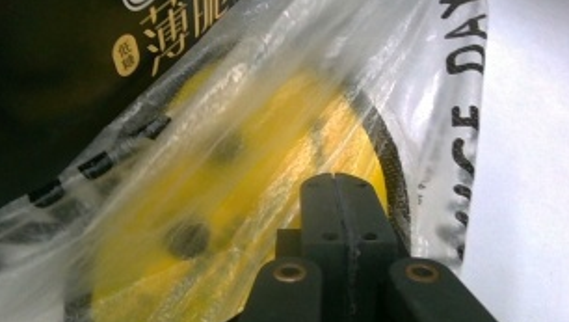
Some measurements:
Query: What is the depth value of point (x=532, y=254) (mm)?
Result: Its depth is about 115 millimeters.
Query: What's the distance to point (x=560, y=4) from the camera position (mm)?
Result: Looks like 175 millimeters.
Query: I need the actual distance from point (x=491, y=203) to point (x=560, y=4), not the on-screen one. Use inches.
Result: roughly 4.4 inches
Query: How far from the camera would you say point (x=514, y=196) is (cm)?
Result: Close to 12.4 centimeters.
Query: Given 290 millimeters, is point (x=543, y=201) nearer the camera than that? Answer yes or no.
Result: yes
